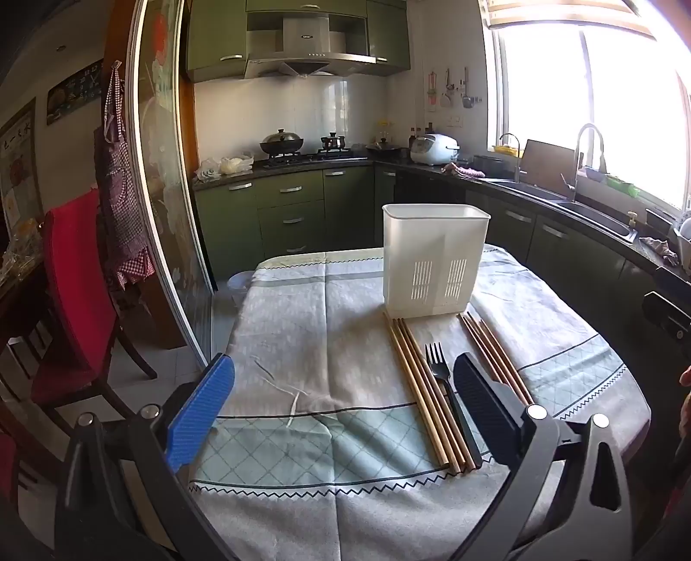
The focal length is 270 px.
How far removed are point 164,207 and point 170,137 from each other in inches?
19.22

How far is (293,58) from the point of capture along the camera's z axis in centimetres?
129.5

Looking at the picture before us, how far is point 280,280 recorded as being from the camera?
1.634 feet

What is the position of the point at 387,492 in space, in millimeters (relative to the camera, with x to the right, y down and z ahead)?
(39, 183, 177)

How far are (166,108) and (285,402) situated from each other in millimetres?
1417

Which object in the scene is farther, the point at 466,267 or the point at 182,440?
the point at 466,267

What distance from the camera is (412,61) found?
5.323 feet

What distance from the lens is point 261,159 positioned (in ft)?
6.397

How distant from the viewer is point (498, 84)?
1.193 metres

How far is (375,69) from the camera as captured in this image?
1710mm

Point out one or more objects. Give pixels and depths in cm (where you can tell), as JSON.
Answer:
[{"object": "black fork", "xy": [449, 393]}, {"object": "glass sliding door", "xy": [164, 173]}, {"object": "white plastic utensil holder", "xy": [434, 263], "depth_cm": 33.9}, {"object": "grey-green checked cloth", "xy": [320, 345], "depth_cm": 34.8}, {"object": "red chair", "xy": [78, 294]}]

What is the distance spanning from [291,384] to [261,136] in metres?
2.133

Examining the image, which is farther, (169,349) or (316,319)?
(169,349)

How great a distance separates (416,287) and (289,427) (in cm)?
24.3

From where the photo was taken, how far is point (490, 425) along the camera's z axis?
72mm

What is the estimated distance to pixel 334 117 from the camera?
79.05 inches

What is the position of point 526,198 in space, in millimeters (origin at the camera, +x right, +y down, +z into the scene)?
(719, -332, 824)

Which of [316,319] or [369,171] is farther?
[369,171]
